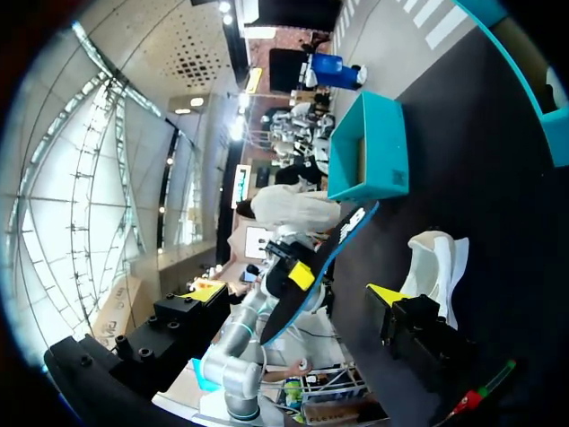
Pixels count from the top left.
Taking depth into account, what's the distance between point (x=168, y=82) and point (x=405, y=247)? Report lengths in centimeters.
They're about 748.6 centimeters apart.
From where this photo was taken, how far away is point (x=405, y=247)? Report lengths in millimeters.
Close to 425 millimeters.
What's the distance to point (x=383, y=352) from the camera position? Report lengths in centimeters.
Estimated at 39.3 centimeters.
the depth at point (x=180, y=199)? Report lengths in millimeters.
Close to 5973 millimeters.
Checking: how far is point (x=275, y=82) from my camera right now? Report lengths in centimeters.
About 526.9 centimeters from the camera.
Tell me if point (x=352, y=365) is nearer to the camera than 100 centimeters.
No.
